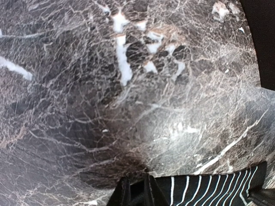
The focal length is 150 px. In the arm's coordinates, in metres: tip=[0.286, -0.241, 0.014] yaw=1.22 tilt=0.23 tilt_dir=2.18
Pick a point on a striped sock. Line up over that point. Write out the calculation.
Striped sock: at (206, 191)
Spot straight below the gripper: (136, 177)
Error right in the image ≈ 0.064 m
Error up in the image ≈ -0.033 m
Image right, in the arm's axes = (cos(yaw), sin(yaw)) = (cos(1.22), sin(1.22)) = (0.344, 0.939)
Image up, in the arm's axes = (-sin(yaw), cos(yaw)) = (-0.939, 0.344)
Move = error right · image right + error up · image up = 0.064 · (0.344, 0.939) + (-0.033) · (-0.939, 0.344) = (0.053, 0.049) m
New position = tip + move = (0.286, -0.241) + (0.053, 0.049) = (0.339, -0.192) m
Distance to move = √(0.053² + 0.049²) = 0.072 m
Lined up to begin with (within 0.02 m)? 0.072 ≥ 0.02, so no
